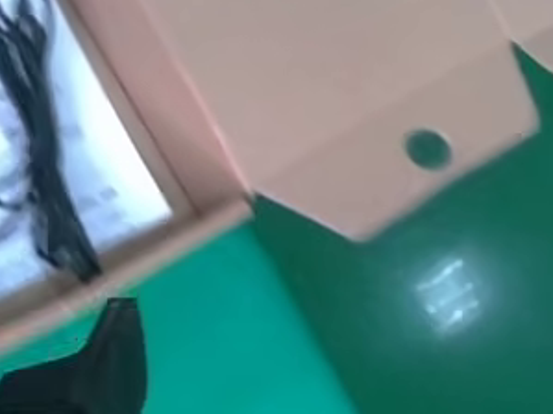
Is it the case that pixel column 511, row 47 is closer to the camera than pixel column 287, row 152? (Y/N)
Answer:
N
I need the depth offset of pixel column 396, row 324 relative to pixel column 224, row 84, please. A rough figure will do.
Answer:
7 centimeters
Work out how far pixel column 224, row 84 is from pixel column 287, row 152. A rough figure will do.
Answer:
4 centimeters
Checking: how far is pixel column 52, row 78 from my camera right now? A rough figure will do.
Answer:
40 centimeters
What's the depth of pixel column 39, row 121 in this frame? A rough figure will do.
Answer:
39 centimeters
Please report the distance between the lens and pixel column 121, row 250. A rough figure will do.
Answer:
39 centimeters
